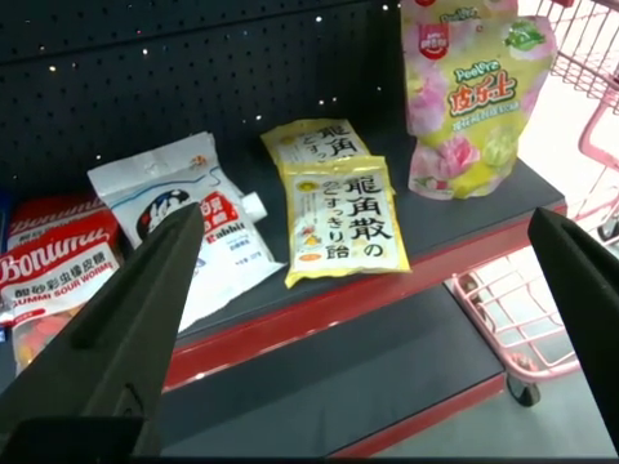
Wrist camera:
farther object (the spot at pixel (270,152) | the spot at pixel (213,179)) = The spot at pixel (270,152)
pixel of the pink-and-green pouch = (473,96)
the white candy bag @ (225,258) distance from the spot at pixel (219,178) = 10.6 cm
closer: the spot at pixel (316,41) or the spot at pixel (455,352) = The spot at pixel (316,41)
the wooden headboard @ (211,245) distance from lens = No wooden headboard in view
